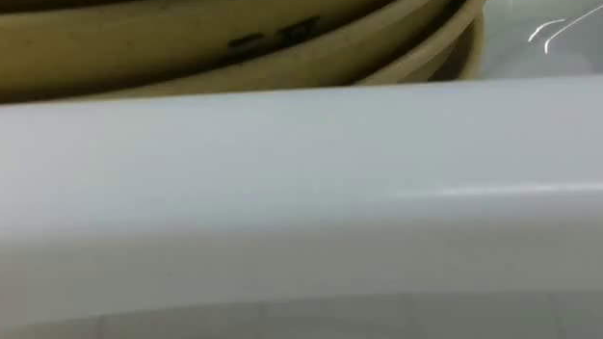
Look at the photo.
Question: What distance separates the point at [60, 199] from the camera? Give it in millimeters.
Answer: 115 mm.

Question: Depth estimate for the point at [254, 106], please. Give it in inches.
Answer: 5.0 in.

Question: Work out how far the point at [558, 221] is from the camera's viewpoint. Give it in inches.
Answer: 4.5 in.

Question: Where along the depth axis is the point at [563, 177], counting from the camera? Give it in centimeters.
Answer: 11.6 cm.

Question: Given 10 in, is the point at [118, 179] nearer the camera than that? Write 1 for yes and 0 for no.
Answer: 1

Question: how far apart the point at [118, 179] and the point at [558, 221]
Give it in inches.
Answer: 2.3 in.

